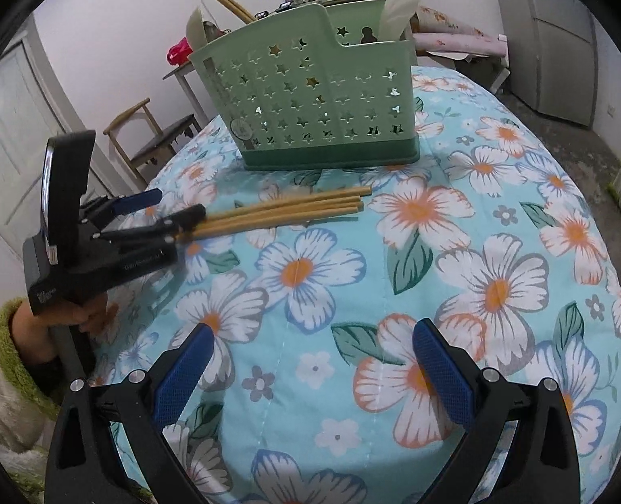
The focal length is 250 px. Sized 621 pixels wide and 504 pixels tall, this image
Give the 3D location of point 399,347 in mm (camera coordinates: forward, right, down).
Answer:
(102, 41, 43)

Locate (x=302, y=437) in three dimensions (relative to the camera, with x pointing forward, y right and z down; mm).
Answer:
(87, -4, 81)

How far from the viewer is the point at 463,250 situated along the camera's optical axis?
4.71 inches

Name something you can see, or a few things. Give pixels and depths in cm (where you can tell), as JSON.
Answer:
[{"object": "basket", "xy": [314, 98], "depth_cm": 16.2}, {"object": "chopsticks", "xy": [294, 212], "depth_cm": 17.5}, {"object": "green-cuffed sleeve", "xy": [6, 359]}, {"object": "grey cabinet", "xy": [563, 50]}]

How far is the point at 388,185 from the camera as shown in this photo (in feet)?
0.56

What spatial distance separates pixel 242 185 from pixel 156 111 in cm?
174.7

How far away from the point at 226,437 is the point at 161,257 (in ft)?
0.39

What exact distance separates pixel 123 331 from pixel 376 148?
10.33 inches

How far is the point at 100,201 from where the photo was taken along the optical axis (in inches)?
7.11

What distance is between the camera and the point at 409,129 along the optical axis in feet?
0.55

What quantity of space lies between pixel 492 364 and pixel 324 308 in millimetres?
89

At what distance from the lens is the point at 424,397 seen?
8.4 cm

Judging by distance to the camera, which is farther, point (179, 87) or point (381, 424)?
point (179, 87)

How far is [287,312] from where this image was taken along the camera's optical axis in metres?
0.13

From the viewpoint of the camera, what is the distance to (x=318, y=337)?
0.382 feet

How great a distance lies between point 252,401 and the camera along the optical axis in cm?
10.4

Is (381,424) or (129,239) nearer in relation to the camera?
(381,424)

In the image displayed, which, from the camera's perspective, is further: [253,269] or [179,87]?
[179,87]
